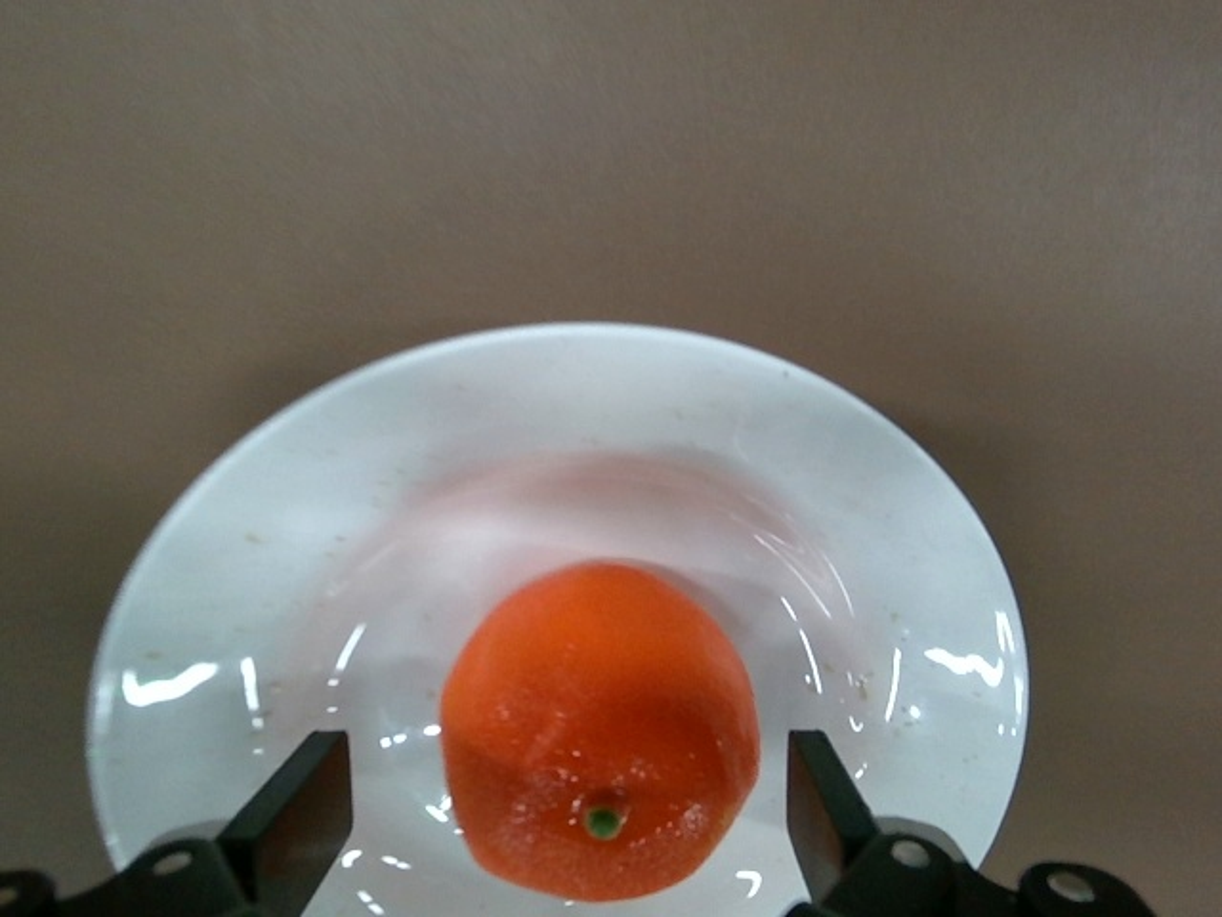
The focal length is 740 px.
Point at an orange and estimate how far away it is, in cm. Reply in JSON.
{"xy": [600, 726], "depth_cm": 14.6}
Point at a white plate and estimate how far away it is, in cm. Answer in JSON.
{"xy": [308, 593], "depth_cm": 18.0}
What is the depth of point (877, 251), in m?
0.181
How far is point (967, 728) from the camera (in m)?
0.186
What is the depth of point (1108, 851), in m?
0.251
